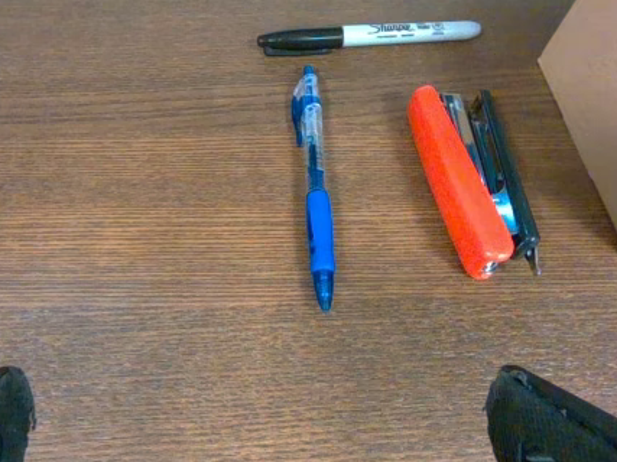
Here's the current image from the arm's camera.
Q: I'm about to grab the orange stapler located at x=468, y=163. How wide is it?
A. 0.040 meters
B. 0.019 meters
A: A
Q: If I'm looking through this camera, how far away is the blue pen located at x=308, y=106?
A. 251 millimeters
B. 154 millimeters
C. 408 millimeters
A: A
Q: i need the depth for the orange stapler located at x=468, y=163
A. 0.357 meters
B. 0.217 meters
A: B
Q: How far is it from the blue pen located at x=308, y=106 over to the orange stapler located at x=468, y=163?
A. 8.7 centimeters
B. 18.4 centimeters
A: A
